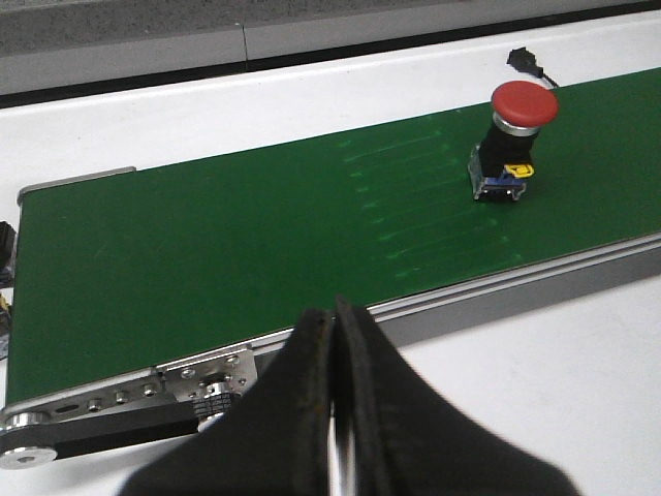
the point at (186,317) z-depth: 11.5 inches
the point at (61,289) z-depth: 11.9 inches
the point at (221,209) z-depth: 13.4 inches
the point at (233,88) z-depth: 20.6 inches
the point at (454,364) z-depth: 13.8 inches
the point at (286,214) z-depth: 13.3 inches
